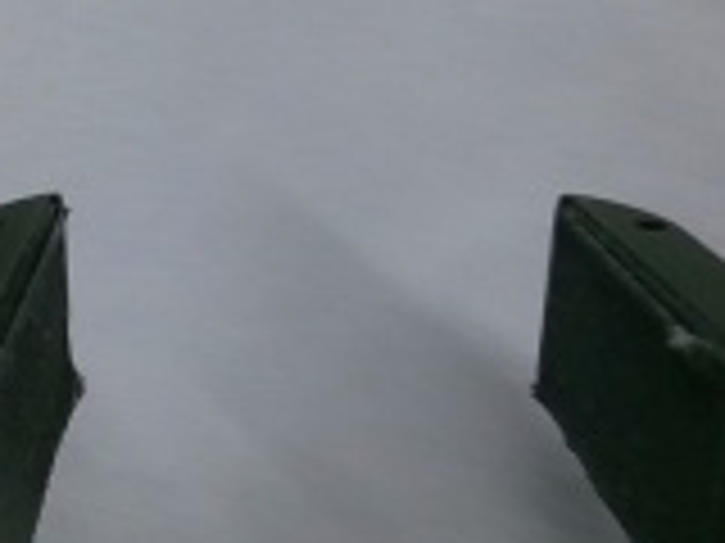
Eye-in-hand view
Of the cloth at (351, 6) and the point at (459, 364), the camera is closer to the point at (459, 364).
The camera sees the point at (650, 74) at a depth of 17.5 cm.
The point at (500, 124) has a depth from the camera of 17.4 cm.
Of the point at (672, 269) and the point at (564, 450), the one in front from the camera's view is the point at (672, 269).
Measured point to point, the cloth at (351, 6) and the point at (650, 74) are 5.5 cm apart.
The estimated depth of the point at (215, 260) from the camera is 16.9 cm.
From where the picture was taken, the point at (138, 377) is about 16.0 cm away.
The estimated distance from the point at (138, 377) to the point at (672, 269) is 9.7 cm.
